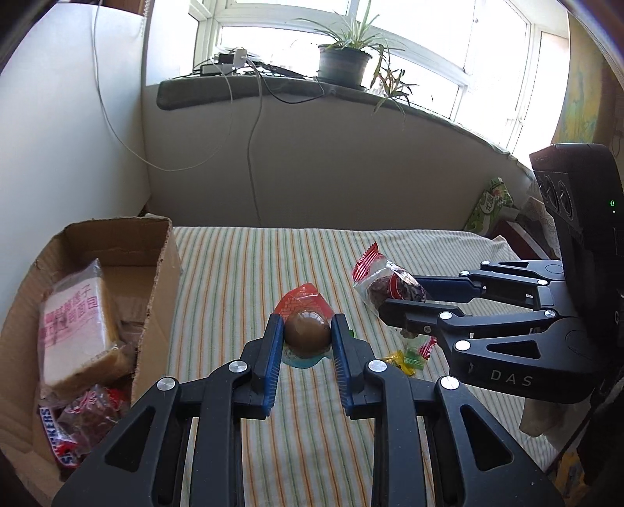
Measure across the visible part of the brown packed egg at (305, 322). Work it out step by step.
Actual size ≈ 4.5 cm
Opposite edges: (299, 286), (313, 366)
Size in the image = √((313 - 299)² + (366 - 286)²) = 81 px
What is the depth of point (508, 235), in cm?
70.1
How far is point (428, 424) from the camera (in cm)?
6.0
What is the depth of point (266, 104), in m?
0.468
